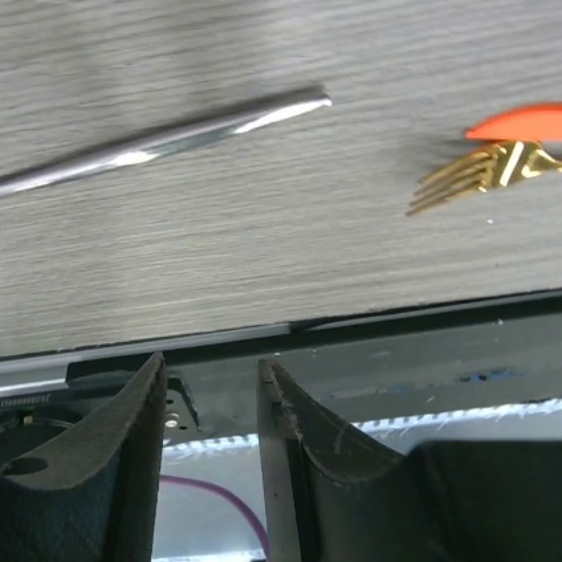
depth from camera for the fork near 499,165
Answer: Estimated at 20.2 centimetres.
Does reaching the fork near 499,165 mean moving the hand left or right?
Answer: Right, as far as I can tell.
